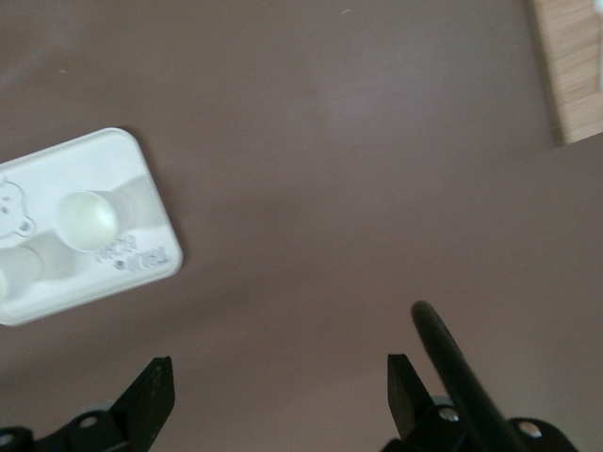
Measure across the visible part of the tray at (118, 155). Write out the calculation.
Physical size ≈ 22.6 cm
Edge pixels: (46, 149), (95, 299)
Apparent size = √((95 - 46)² + (299 - 149)²) = 158 px
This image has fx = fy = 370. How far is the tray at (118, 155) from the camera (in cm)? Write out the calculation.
Depth = focal length · physical size / apparent size = 370 · 22.6 / 158 = 52.9 cm
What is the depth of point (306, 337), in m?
0.565
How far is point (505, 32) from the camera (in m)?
0.478
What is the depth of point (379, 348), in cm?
57.1
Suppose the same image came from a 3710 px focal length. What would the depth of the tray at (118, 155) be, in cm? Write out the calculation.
Depth = focal length · physical size / apparent size = 3710 · 22.6 / 158 = 530.7 cm
